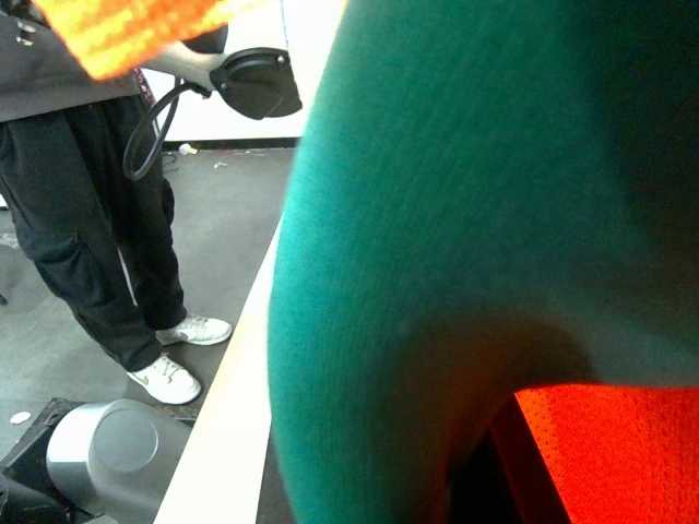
Query: Depth of the person @ (89,217) from the viewer? Not visible? Then just say NOT_FOUND.
Result: ~87 centimeters
